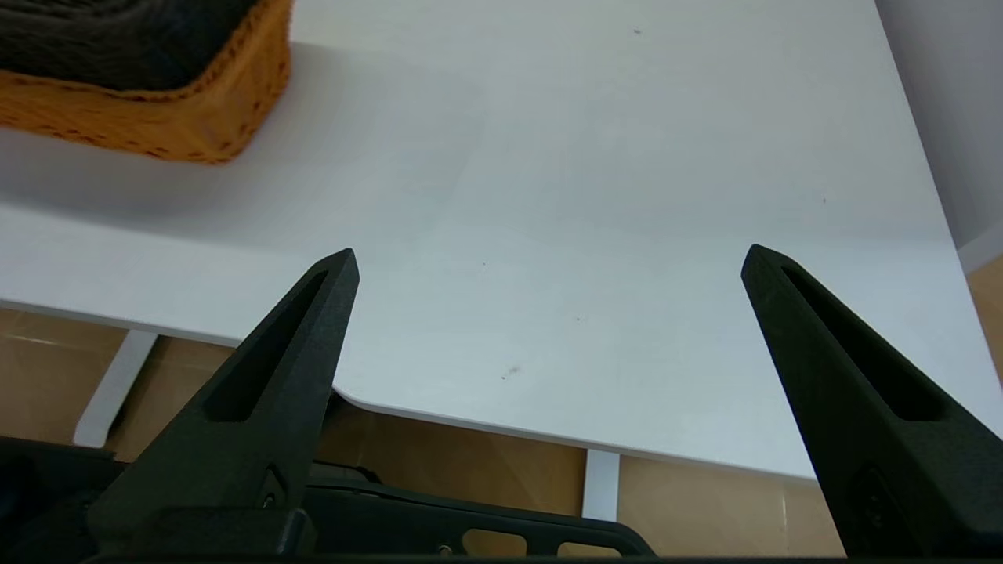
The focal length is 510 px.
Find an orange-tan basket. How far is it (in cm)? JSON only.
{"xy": [193, 122], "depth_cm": 31.7}
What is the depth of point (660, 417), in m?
0.30
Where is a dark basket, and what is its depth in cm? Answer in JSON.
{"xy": [113, 44], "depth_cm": 26.7}
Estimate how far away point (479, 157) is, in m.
0.39
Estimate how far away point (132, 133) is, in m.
0.34
